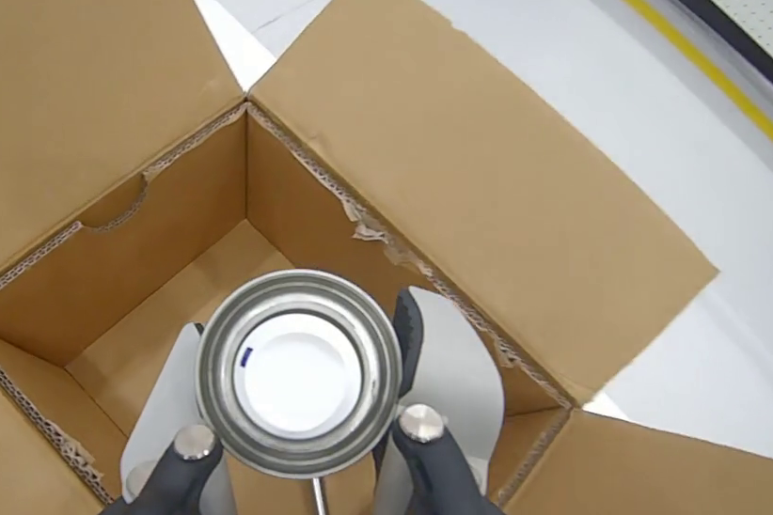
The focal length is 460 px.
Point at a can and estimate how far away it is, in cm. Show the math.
Pixel: (297, 366)
Edge pixels: (197, 374), (401, 374)
Size in pixels = 401 - 197 = 204 px
Physical size ≈ 4.3 cm
Distance from the camera = focal length * physical size / size in pixels = 460 * 4.3 / 204 = 9.7 cm
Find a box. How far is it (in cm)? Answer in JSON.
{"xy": [51, 142], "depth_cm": 25.6}
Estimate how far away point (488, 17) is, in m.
1.49
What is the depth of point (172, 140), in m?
0.29
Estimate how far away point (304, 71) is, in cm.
31.0
